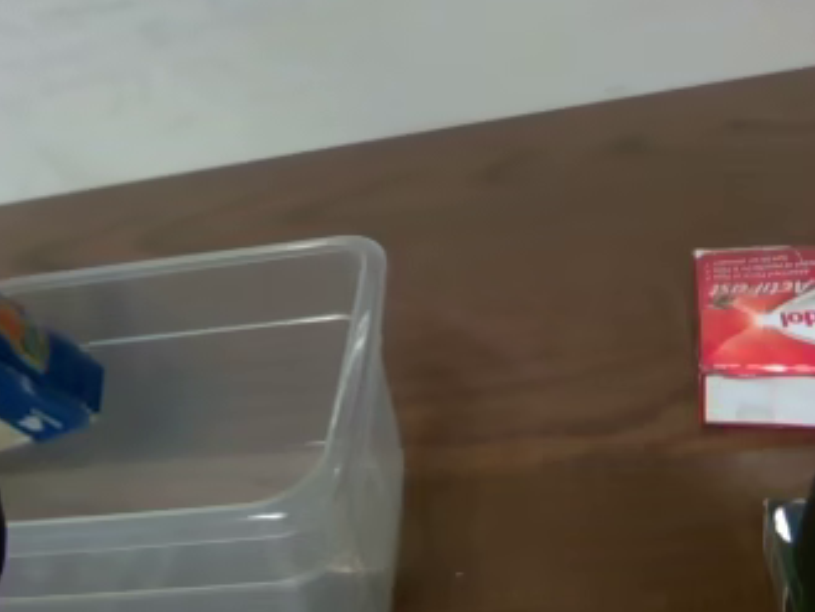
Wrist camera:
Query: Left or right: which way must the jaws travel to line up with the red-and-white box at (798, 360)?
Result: right
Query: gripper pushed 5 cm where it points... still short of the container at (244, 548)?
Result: yep
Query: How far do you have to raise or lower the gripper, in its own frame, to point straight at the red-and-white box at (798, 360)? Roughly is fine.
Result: down: 9 cm
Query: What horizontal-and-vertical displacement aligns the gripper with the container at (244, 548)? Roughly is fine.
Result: left: 4 cm, down: 8 cm
